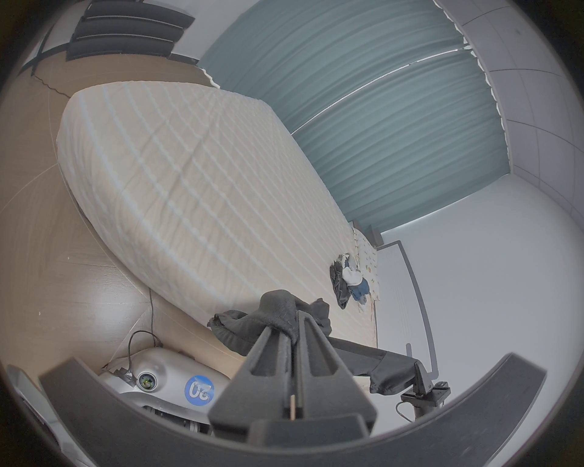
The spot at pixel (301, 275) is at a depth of 24.3 inches.
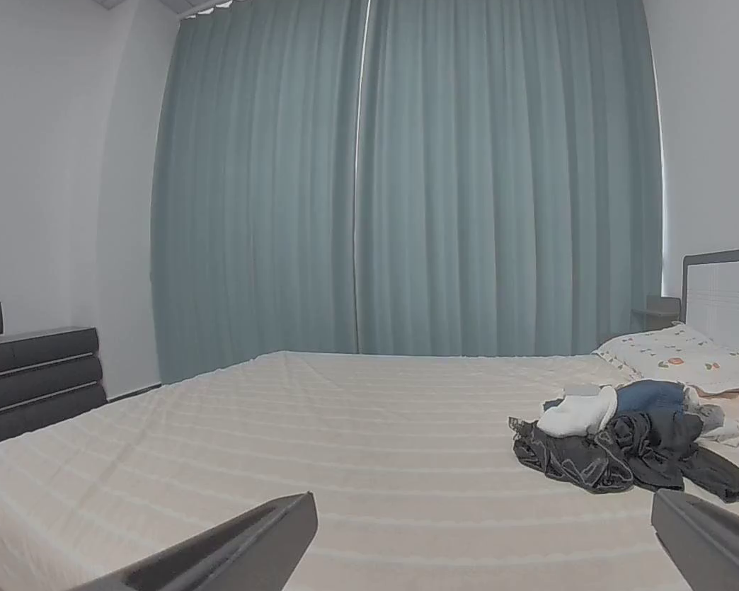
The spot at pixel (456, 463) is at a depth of 24.8 inches.
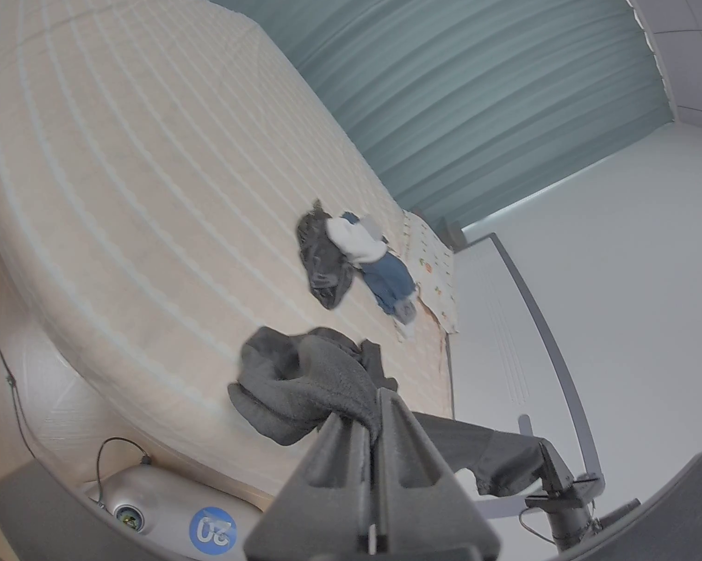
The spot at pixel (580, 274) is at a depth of 30.8 inches.
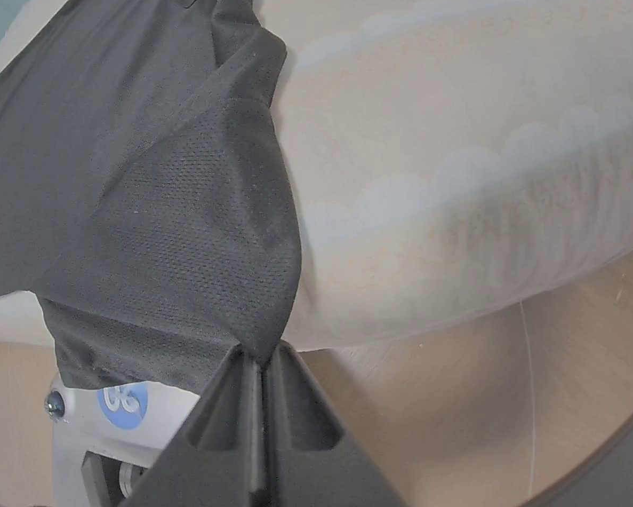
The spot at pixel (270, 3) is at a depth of 4.7 inches.
